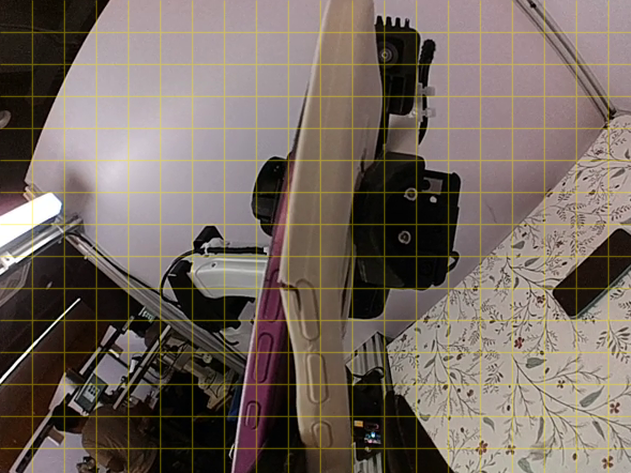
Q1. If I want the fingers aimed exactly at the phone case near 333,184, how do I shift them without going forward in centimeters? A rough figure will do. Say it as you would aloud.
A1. left: zero centimetres, up: six centimetres

